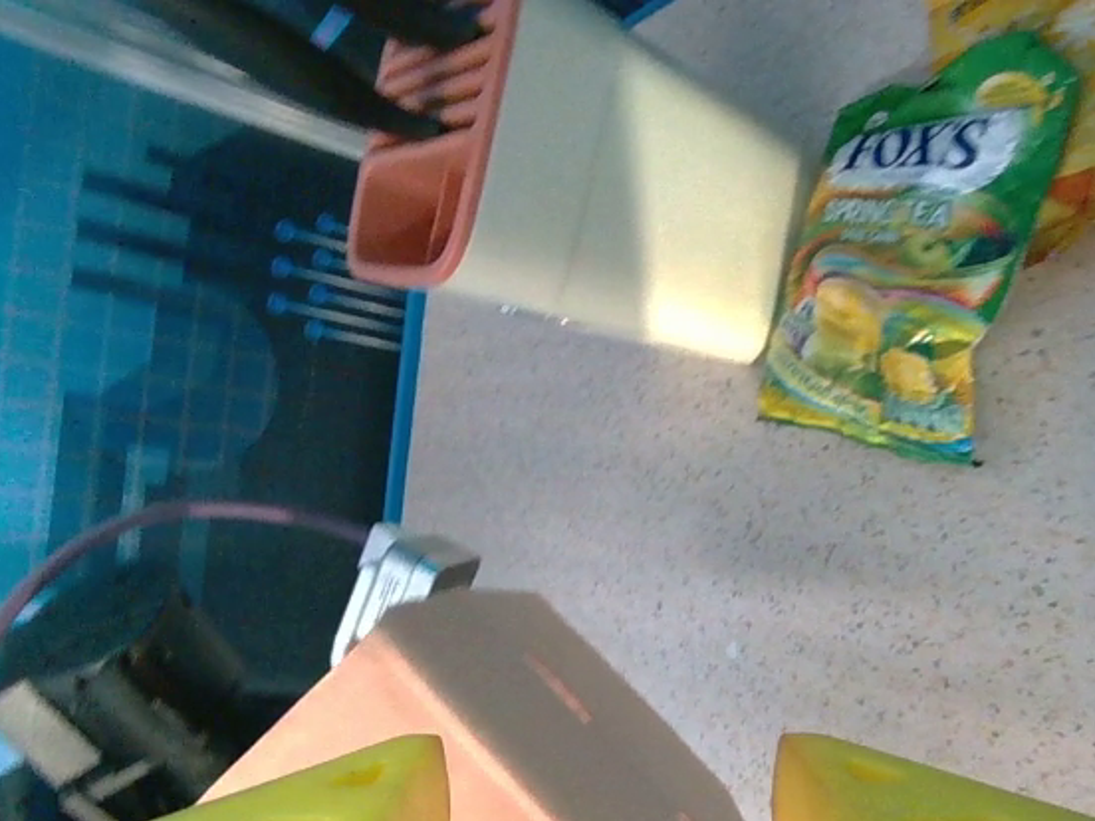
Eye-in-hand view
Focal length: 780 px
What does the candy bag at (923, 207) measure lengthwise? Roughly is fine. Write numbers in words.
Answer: Seventeen centimetres.
